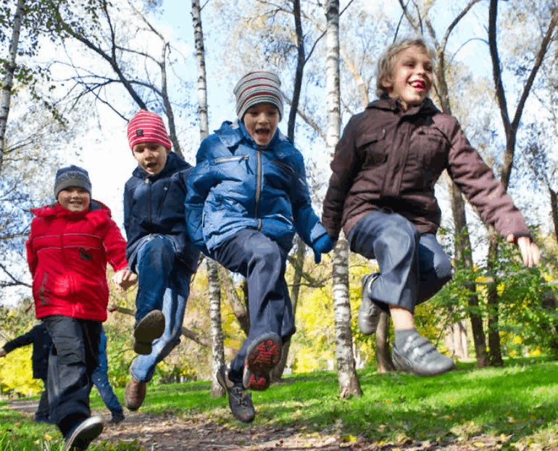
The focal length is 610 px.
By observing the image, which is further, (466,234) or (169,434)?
(466,234)

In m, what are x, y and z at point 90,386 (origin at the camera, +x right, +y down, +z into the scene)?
(-1.38, 1.18, 4.50)

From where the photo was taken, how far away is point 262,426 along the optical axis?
8.72 m

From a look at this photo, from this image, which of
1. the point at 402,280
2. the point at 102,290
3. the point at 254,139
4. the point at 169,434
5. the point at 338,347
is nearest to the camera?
the point at 402,280

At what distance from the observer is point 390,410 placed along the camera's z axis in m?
8.48

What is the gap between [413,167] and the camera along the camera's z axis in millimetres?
3127

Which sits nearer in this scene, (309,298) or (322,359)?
(309,298)

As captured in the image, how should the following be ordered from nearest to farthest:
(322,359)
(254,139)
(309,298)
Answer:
1. (254,139)
2. (309,298)
3. (322,359)

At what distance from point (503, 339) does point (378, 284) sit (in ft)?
79.8

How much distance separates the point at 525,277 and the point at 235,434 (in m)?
9.50

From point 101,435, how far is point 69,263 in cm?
508

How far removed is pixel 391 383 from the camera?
13039 millimetres

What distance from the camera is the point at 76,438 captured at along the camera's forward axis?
3.93 meters

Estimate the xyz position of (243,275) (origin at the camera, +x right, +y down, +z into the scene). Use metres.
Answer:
(-0.21, 0.29, 3.63)

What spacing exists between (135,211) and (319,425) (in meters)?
4.90

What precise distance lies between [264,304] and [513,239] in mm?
1370

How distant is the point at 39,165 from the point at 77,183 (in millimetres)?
20905

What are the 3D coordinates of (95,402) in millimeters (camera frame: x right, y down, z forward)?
(-5487, 5270, 18344)

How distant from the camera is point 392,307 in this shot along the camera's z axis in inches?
116

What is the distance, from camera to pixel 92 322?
180 inches

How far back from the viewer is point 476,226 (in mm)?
24031

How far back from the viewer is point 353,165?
10.6ft

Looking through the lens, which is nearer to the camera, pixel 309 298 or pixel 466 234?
pixel 466 234
